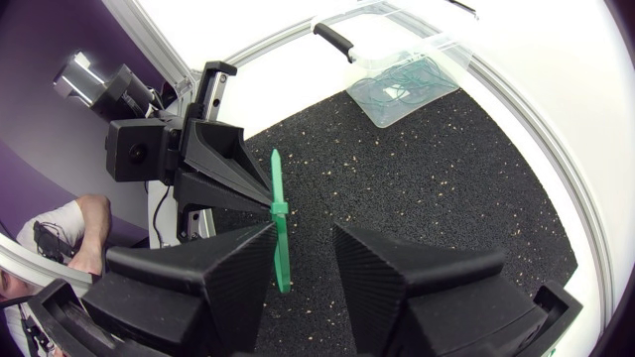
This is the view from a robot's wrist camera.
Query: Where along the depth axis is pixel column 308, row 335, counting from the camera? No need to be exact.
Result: 266 mm
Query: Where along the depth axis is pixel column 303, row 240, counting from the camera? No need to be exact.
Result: 342 mm
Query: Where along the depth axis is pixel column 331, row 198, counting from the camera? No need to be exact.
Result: 362 mm
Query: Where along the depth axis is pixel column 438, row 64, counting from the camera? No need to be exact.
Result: 306 mm
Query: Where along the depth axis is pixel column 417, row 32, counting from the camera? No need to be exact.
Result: 407 mm
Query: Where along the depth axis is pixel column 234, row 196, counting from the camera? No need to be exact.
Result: 133 mm
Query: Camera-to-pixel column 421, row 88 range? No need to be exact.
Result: 351 mm
